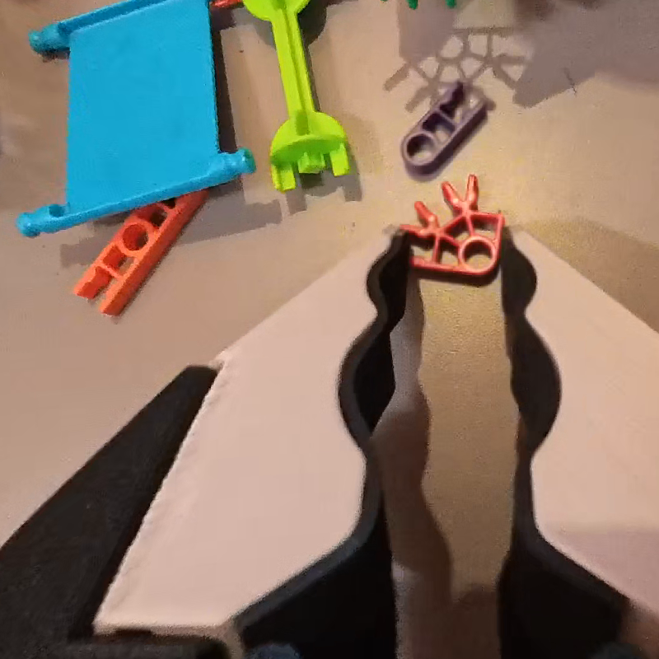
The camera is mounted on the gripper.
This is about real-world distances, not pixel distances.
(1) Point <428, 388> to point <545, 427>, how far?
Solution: ~5.4 centimeters
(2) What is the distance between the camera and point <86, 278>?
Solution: ~17.0 centimeters
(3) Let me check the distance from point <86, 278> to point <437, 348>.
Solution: ~8.4 centimeters
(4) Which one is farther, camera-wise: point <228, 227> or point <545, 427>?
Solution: point <228, 227>
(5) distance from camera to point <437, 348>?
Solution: ~15.2 centimeters
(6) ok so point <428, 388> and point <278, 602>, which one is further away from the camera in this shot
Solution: point <428, 388>
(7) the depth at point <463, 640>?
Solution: ~14.3 centimeters
